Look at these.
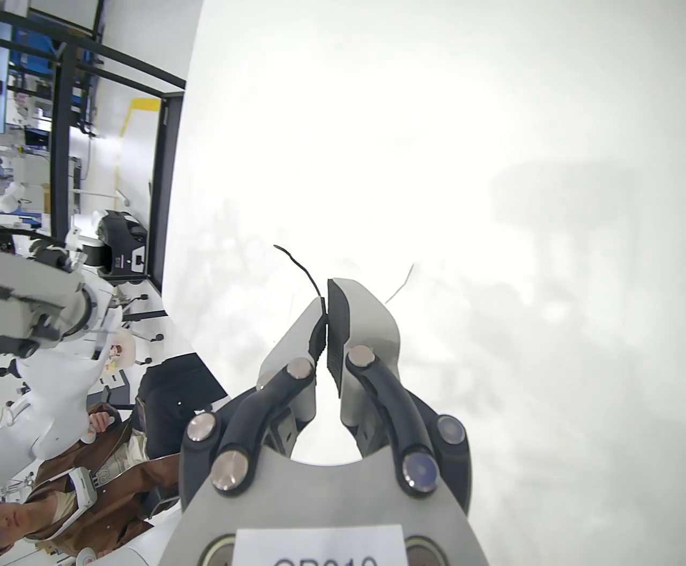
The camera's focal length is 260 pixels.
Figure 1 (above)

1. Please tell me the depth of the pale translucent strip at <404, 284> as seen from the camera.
21.7 centimeters or so.
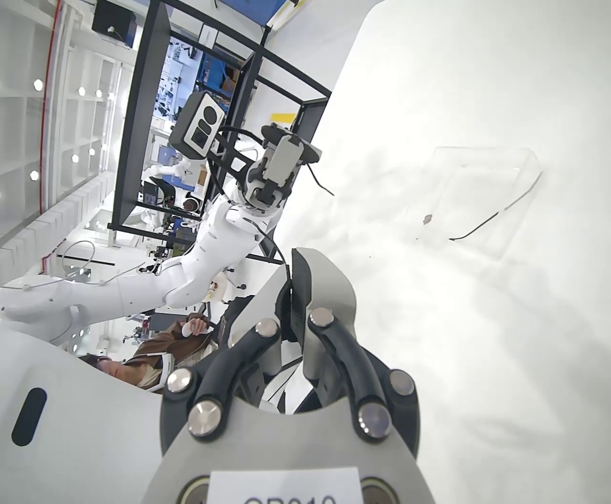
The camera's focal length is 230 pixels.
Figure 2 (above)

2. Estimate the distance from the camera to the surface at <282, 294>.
It's 10.2 centimeters away.
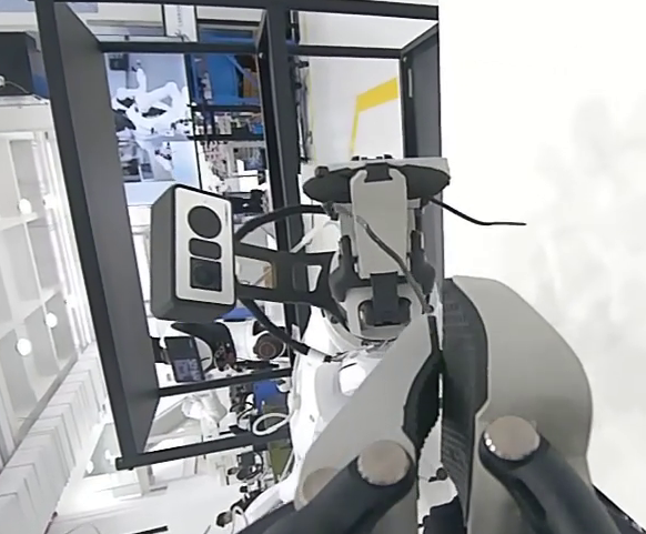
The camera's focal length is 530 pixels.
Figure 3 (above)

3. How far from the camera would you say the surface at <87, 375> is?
Looks like 555.5 centimeters.
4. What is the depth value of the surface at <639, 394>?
Somewhere near 32.5 centimeters.
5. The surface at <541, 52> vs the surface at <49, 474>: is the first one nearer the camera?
Yes
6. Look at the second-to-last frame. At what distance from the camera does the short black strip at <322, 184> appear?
It's roughly 50.7 centimeters from the lens.
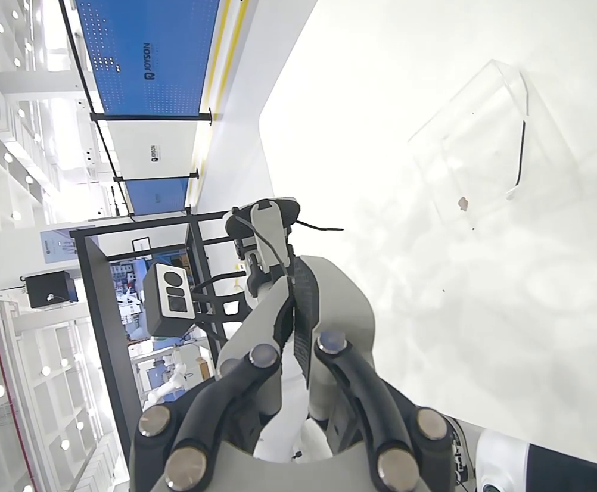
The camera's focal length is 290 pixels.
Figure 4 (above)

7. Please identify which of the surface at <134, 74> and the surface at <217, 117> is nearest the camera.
The surface at <134, 74>, by the look of it.
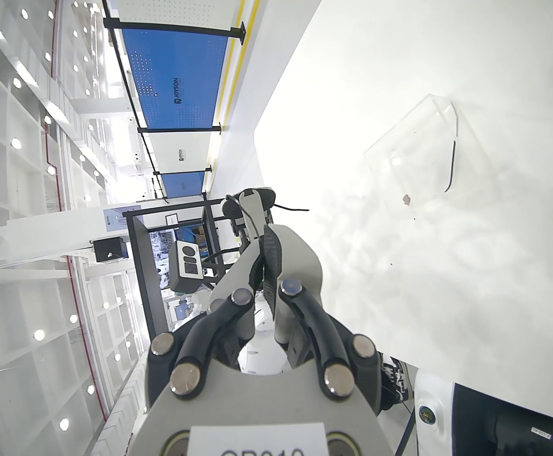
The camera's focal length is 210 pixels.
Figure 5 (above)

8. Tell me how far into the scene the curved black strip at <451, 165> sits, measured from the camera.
Estimated at 20.9 centimeters.
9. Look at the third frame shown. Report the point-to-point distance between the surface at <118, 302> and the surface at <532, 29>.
Best guess: 87.5 centimeters.
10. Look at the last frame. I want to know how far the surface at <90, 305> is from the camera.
Close to 366.8 centimeters.
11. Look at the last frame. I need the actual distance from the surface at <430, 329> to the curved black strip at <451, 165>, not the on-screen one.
Roughly 21.1 centimeters.
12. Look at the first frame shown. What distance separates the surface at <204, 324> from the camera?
Around 44.6 centimeters.
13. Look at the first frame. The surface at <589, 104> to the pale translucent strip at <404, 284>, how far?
Looks like 16.4 centimeters.
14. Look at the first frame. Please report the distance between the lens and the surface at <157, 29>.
It's about 180.2 centimeters away.
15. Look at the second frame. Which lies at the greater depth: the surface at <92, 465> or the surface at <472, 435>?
That would be the surface at <92, 465>.
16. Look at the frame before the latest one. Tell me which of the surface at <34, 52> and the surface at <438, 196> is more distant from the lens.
It's the surface at <34, 52>.
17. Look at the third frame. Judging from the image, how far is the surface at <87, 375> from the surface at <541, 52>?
Around 579.2 centimeters, point to point.
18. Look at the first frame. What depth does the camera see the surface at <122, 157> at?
The camera is 236.0 centimeters from the surface at <122, 157>.
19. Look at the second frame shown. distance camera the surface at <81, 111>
Somewhere near 372.1 centimeters.
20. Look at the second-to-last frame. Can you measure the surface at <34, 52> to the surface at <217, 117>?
Somewhere around 387.2 centimeters.
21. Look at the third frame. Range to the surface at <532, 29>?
Depth: 41.4 centimeters.
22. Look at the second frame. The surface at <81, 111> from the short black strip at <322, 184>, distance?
Estimated: 551.7 centimeters.
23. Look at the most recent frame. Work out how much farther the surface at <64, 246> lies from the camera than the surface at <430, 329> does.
That's about 245.4 centimeters.
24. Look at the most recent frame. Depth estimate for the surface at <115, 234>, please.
313.8 centimeters from the camera.
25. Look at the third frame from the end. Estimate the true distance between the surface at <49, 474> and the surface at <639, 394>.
roughly 531.2 centimeters
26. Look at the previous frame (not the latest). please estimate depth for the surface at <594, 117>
It's about 18.0 centimeters away.
